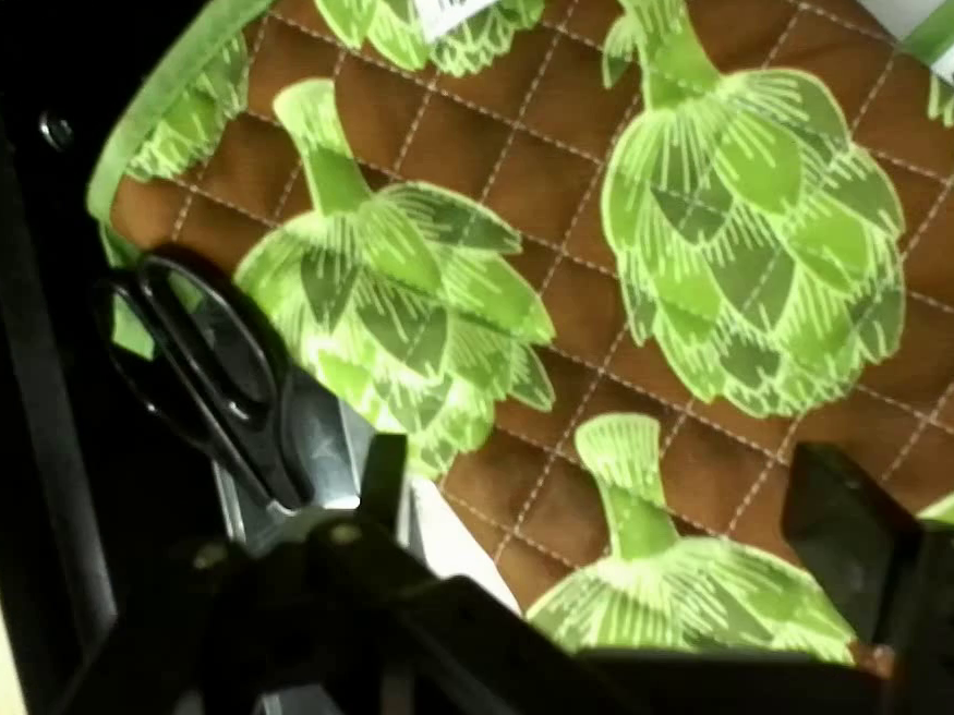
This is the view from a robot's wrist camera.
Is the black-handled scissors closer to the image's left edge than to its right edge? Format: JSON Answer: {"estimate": "yes"}
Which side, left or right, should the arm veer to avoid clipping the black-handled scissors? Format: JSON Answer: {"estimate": "right"}
